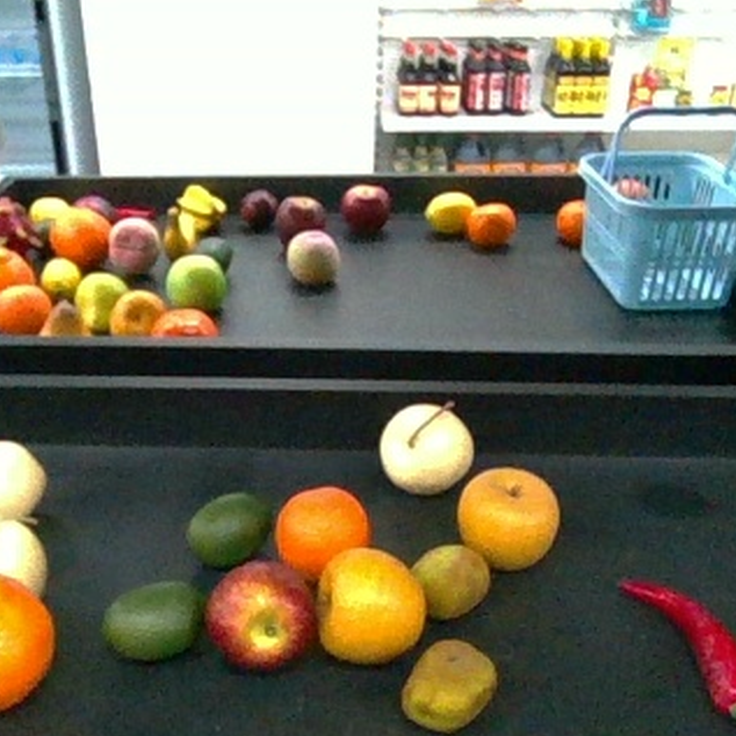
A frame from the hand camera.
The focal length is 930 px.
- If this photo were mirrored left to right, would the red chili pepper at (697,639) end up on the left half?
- Yes
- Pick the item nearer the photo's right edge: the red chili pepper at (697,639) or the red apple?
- The red chili pepper
